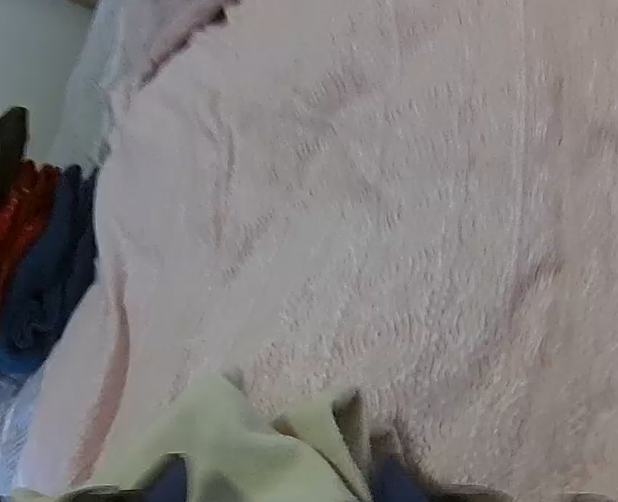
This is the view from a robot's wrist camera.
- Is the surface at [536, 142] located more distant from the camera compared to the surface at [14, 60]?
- no
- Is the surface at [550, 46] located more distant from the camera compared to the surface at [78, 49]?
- no
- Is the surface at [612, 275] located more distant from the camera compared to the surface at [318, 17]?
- no
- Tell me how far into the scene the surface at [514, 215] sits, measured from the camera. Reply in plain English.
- From the lens, the surface at [514, 215] is about 174 mm away.
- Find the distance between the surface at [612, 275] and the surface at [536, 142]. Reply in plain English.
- The Euclidean distance from the surface at [612, 275] to the surface at [536, 142] measures 61 mm.
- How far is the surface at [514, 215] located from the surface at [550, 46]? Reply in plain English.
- The surface at [514, 215] and the surface at [550, 46] sit about 76 mm from each other.
